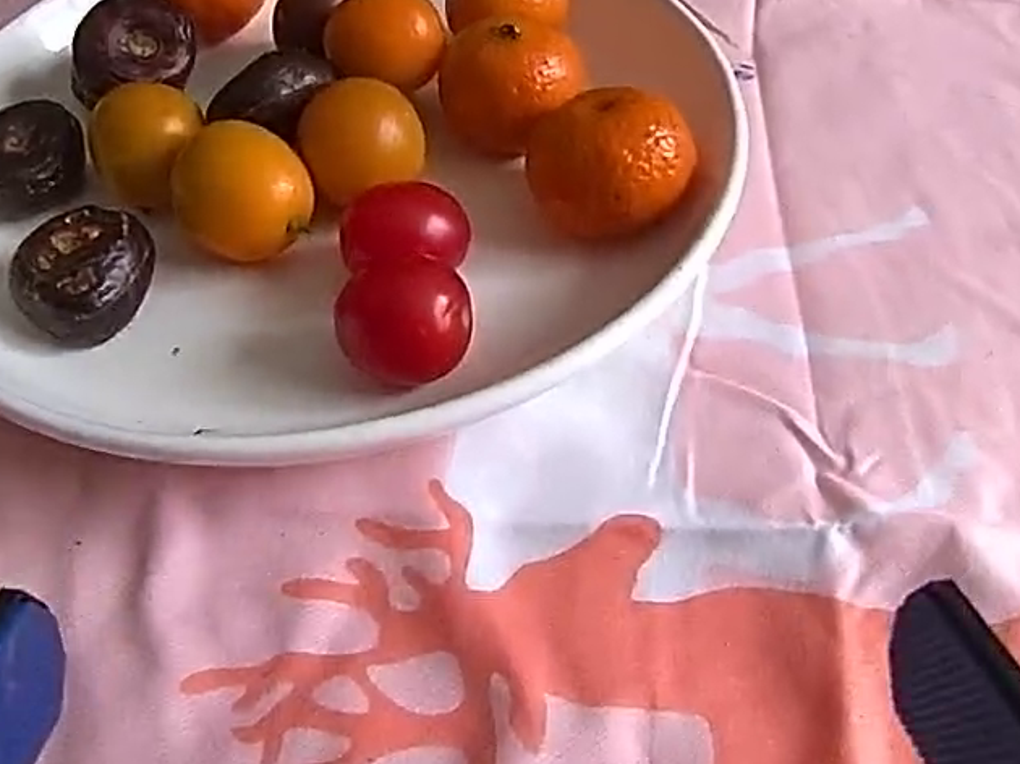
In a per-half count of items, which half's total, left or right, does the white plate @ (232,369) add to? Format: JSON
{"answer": "left"}
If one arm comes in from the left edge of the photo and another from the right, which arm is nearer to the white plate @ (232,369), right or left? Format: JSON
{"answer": "left"}
